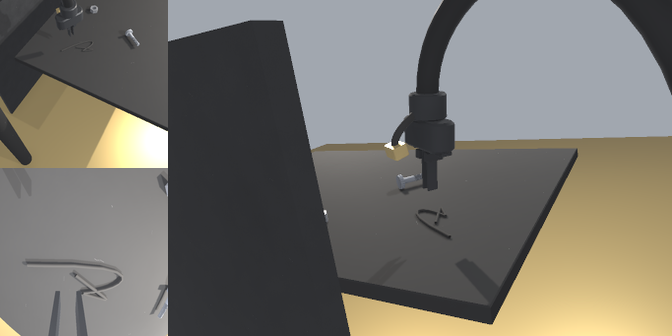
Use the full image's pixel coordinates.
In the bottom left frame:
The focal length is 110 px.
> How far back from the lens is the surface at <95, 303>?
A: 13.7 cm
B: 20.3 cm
B
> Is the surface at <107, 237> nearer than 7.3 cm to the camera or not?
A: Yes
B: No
B
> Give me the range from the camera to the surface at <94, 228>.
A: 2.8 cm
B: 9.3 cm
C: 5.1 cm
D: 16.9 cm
D
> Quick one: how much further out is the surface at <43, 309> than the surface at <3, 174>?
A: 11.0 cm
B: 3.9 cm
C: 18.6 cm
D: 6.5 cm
D
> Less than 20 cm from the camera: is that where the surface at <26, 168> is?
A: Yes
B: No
A
